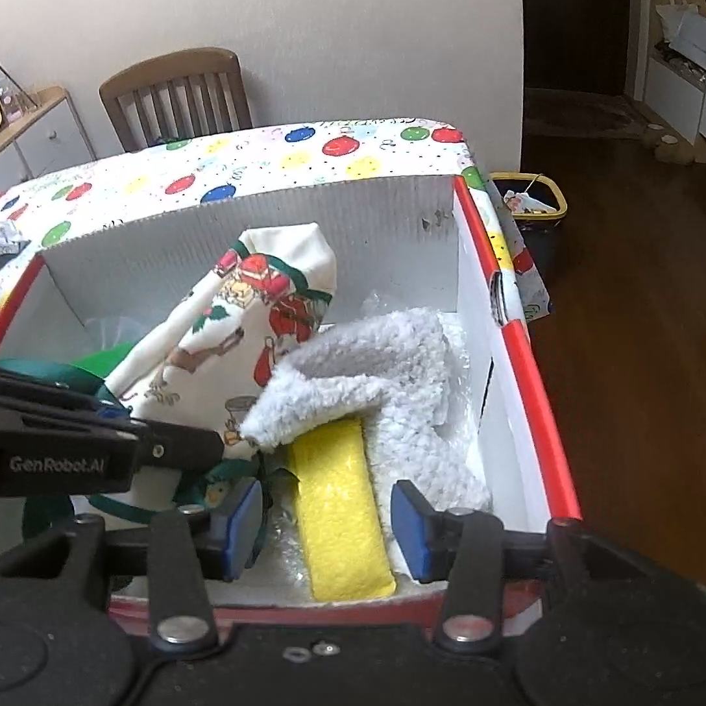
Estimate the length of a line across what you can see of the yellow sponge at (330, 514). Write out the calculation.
Actual span ≈ 3.6 cm
Edge pixels: (296, 522), (376, 505)
Apparent span = √((376 - 296)² + (522 - 505)²) = 82 px
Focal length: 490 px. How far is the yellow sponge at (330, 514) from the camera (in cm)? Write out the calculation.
Distance from the camera = focal length · actual span / apparent span = 490 · 3.6 / 82 = 21.5 cm
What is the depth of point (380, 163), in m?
0.469
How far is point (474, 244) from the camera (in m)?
0.211
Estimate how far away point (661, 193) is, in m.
1.579
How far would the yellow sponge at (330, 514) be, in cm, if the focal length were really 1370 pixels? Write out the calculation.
Distance from the camera = focal length · actual span / apparent span = 1370 · 3.6 / 82 = 60.1 cm
